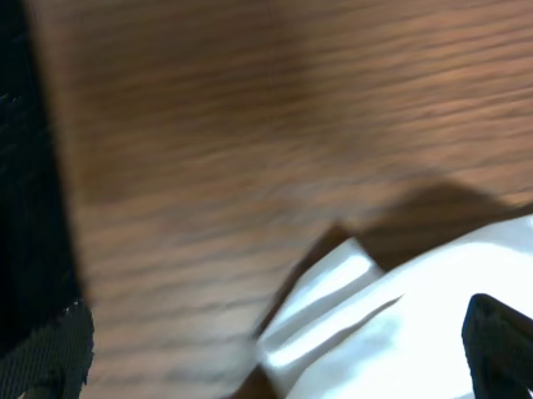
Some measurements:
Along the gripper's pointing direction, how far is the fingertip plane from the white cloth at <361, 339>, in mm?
48

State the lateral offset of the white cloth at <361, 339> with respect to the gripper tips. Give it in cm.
right 3.7

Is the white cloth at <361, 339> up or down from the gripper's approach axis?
down

